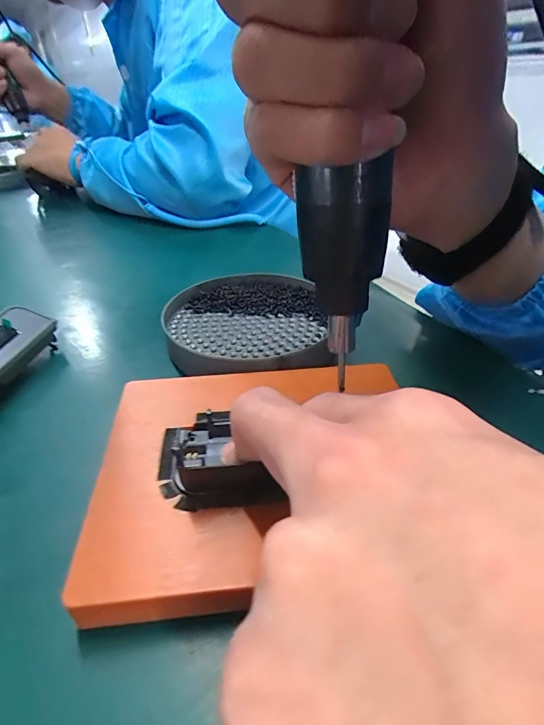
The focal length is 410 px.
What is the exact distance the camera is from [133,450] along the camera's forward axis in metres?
0.17

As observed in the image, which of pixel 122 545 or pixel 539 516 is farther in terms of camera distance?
pixel 122 545

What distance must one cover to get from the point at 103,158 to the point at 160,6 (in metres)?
0.19

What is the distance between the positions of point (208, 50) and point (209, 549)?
19.08 inches

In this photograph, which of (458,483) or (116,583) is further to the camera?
(116,583)

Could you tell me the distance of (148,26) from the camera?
0.47m

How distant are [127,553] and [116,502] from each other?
0.02 m

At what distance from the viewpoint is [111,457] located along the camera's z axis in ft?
0.56

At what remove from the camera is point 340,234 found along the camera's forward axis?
0.14 m

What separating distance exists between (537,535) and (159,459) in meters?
0.14

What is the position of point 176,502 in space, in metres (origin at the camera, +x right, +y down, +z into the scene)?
(-0.036, 0.053, 0.152)

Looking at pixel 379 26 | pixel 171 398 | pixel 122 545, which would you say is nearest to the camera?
pixel 379 26

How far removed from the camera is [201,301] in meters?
0.29

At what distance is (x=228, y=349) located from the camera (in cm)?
24.8

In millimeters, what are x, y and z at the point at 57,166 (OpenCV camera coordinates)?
(-327, -299, 620)

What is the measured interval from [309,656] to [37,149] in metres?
0.72

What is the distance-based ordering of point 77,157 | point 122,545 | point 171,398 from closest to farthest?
point 122,545 → point 171,398 → point 77,157

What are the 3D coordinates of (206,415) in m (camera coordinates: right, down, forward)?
(-0.031, 0.025, 0.189)

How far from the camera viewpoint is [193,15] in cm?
42.0

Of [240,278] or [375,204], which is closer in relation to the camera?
[375,204]

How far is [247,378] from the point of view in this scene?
213 mm

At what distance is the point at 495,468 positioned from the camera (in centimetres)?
7.5

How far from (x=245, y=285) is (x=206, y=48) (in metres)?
0.30
